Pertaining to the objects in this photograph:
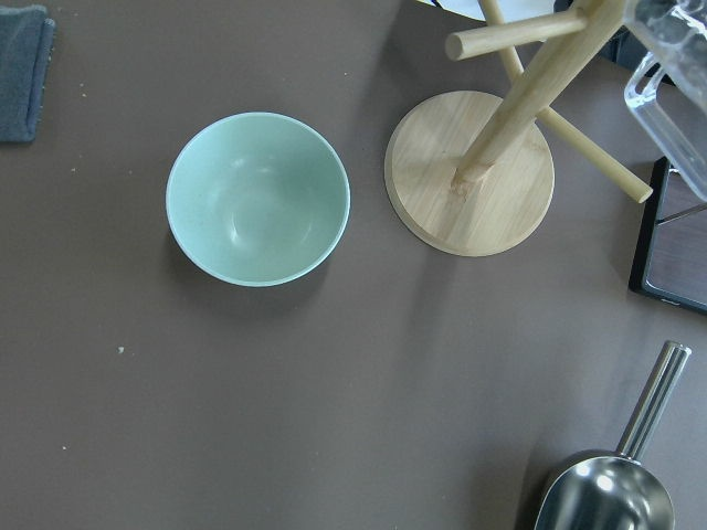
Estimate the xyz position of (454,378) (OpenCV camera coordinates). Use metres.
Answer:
(0.082, 0.095, 0.421)

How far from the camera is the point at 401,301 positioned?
1.408ft

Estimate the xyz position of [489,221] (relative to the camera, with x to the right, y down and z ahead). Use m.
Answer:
(0.115, -0.036, 0.436)

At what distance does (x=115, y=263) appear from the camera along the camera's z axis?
0.416 metres

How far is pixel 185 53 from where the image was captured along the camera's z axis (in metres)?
0.454

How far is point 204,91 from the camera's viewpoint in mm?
449

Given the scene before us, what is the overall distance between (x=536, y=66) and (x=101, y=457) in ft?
1.329

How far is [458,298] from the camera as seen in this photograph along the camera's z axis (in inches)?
17.06

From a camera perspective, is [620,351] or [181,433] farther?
[620,351]

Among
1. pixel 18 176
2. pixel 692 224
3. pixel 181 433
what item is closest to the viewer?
pixel 181 433

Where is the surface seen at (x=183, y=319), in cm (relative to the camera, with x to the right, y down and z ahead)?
(-13.8, 4.6, 41.3)

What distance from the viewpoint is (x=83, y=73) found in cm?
44.4

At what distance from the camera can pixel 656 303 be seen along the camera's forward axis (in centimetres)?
44.6

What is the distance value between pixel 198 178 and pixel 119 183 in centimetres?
8.3

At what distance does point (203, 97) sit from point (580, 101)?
0.344 m

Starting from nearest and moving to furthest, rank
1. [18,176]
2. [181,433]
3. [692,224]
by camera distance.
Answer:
[181,433]
[18,176]
[692,224]

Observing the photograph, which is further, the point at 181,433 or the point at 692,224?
the point at 692,224

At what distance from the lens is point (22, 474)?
15.05 inches

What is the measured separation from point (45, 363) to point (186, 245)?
0.154 m

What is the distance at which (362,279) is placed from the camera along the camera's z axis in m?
0.430

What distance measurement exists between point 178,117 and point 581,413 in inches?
16.69

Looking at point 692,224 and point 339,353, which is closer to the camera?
point 339,353

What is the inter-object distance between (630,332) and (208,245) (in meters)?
0.360
